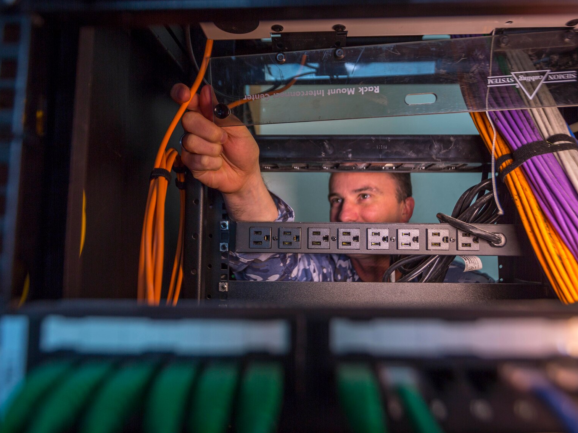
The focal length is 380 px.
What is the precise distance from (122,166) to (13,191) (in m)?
0.22

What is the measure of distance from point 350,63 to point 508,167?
1.06 ft

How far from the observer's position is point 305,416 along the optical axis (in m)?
0.32

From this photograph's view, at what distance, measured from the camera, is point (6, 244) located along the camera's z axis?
0.31m

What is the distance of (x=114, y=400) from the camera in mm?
276

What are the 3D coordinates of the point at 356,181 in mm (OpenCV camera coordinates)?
(241, -126, 1346)

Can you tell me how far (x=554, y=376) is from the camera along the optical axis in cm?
29

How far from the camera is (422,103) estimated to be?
633 mm

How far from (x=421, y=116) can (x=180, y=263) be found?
1451mm

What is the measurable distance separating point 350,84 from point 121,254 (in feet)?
1.47

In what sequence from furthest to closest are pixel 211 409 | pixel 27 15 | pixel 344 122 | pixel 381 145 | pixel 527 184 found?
pixel 344 122 > pixel 381 145 > pixel 527 184 > pixel 27 15 > pixel 211 409

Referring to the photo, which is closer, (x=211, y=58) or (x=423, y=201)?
(x=211, y=58)

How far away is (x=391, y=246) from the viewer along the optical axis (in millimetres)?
672

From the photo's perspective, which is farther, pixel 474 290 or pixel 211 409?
pixel 474 290

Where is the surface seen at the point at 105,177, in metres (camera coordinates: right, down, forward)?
(-0.23, -0.05, 0.47)

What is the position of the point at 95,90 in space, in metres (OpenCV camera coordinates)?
(-0.23, -0.15, 0.44)

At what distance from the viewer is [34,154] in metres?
0.35

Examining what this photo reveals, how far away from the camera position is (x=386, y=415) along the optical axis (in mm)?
303

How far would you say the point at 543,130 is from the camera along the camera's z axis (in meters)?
0.64

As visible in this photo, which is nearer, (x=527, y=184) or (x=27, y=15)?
(x=27, y=15)

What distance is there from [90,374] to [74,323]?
0.14 feet

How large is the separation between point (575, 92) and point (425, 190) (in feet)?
3.70

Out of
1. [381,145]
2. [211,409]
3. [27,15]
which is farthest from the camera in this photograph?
[381,145]
